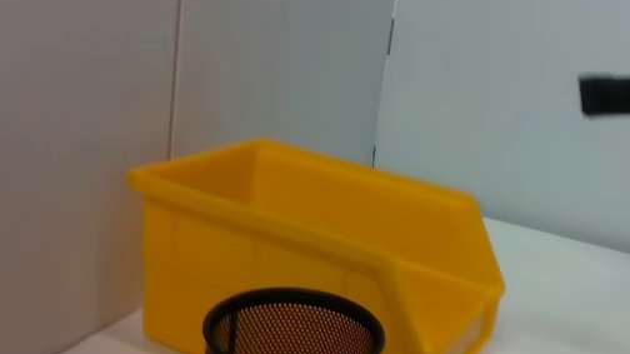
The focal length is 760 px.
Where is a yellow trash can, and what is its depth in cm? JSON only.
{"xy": [314, 248], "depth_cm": 43.0}
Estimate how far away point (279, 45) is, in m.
0.656
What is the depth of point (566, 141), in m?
0.840
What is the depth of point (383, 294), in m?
0.418
